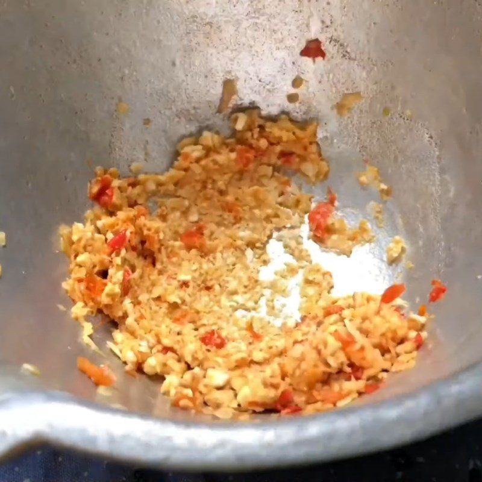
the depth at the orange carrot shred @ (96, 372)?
211 mm.
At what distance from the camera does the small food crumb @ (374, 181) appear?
252 mm.
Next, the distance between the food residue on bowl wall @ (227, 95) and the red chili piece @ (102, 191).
44 mm.
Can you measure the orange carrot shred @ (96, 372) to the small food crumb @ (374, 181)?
91 mm.
